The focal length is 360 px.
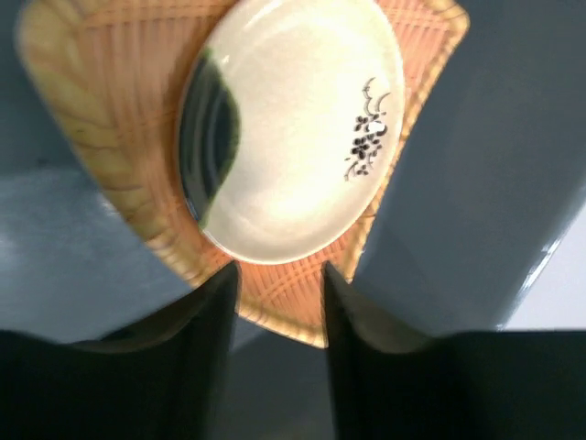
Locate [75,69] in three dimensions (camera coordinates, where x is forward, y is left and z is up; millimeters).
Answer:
(101, 62, 44)

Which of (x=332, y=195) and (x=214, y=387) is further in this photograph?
(x=332, y=195)

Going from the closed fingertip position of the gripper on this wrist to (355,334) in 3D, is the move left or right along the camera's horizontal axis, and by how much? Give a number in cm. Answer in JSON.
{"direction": "right", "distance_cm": 1.9}

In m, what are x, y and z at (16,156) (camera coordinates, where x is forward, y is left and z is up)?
(0.129, 0.101, 0.024)

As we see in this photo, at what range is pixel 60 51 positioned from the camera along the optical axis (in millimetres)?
96

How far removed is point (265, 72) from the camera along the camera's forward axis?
0.531 feet

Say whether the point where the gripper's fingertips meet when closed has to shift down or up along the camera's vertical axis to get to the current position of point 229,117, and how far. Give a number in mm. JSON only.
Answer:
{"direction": "up", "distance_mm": 63}

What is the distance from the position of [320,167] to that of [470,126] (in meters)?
0.129

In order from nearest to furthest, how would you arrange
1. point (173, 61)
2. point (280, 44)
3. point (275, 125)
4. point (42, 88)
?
point (42, 88) → point (173, 61) → point (280, 44) → point (275, 125)

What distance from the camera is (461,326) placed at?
0.325 m

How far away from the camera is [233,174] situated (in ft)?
0.586

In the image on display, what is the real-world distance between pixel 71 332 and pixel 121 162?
107 millimetres

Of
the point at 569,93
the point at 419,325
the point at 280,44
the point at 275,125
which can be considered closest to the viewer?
the point at 280,44

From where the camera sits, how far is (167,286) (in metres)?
0.211

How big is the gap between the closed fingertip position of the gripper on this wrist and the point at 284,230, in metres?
0.073

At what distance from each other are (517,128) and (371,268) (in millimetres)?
180

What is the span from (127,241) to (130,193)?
55 millimetres

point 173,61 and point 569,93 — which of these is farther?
point 569,93

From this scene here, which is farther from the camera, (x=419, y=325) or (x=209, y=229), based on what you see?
(x=419, y=325)

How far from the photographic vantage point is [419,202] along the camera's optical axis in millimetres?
317

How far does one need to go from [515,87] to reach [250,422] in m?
0.284

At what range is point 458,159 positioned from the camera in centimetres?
28.0

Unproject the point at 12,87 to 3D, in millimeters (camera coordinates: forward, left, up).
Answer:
(119, 94, 46)

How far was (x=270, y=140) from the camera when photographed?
0.187 meters

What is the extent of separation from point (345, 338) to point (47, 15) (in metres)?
0.106

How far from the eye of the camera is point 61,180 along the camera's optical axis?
144 mm

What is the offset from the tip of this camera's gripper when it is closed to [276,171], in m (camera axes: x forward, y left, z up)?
(0.053, 0.003, 0.046)
